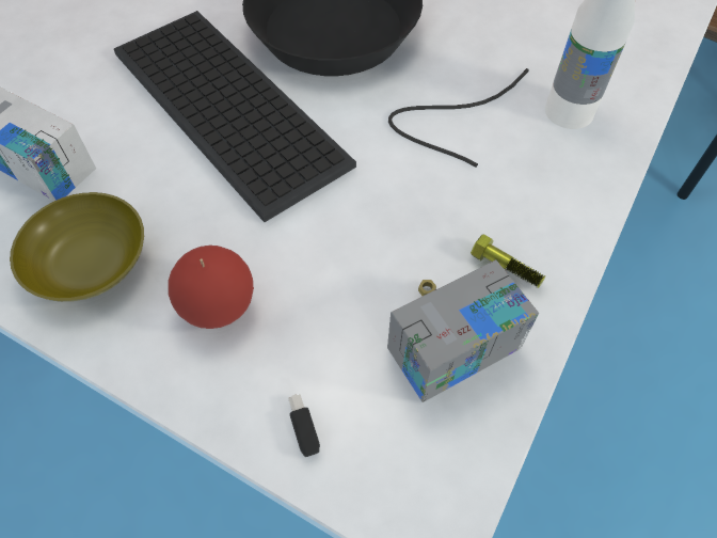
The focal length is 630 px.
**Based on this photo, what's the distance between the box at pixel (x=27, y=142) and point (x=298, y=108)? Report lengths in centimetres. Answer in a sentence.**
Going straight from the box at pixel (x=27, y=142) to point (x=298, y=108) covers 30.6 centimeters.

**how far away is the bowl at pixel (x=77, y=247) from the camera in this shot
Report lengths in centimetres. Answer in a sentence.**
The camera sees the bowl at pixel (x=77, y=247) at a depth of 68.0 centimeters.

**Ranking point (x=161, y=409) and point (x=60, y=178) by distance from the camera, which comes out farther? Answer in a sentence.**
Of the two, point (x=161, y=409) and point (x=60, y=178), the farther is point (x=60, y=178).

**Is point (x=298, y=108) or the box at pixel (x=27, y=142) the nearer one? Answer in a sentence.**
Of point (x=298, y=108) and the box at pixel (x=27, y=142), the camera is closer to the box at pixel (x=27, y=142).

